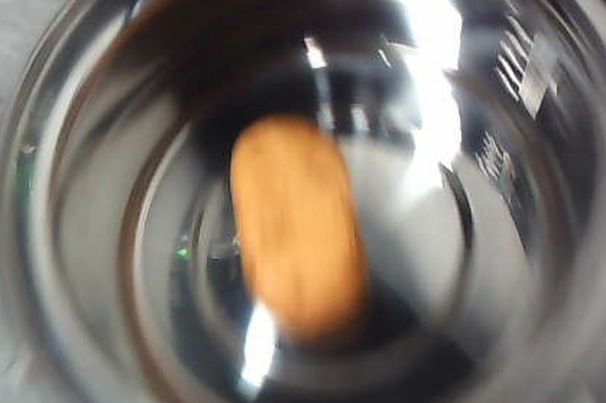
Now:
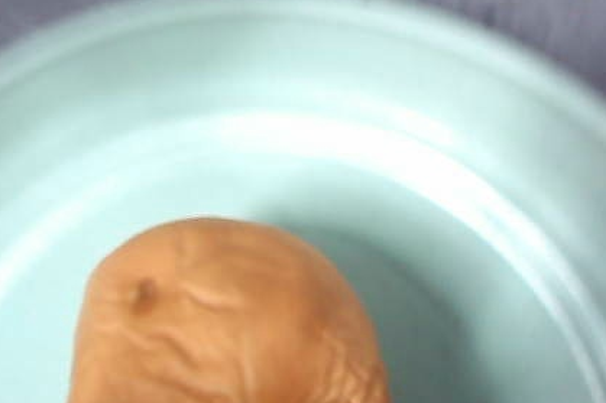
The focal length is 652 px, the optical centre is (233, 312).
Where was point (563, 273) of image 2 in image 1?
out of view
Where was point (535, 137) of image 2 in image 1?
out of view
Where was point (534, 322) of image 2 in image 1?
out of view
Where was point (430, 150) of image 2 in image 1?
out of view
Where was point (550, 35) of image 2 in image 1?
out of view
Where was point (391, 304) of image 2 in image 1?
out of view
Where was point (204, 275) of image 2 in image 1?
out of view
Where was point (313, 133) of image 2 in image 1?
out of view
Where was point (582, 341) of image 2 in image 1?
out of view
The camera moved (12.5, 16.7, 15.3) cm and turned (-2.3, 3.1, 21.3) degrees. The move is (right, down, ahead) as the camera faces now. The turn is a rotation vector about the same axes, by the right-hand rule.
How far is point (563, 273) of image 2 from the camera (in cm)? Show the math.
Same point in image 1: out of view, so can't triangulate
Estimated depth ≈ 12.0 cm
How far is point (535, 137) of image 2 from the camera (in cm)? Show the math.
Same point in image 1: out of view, so can't triangulate
Estimated depth ≈ 11.5 cm
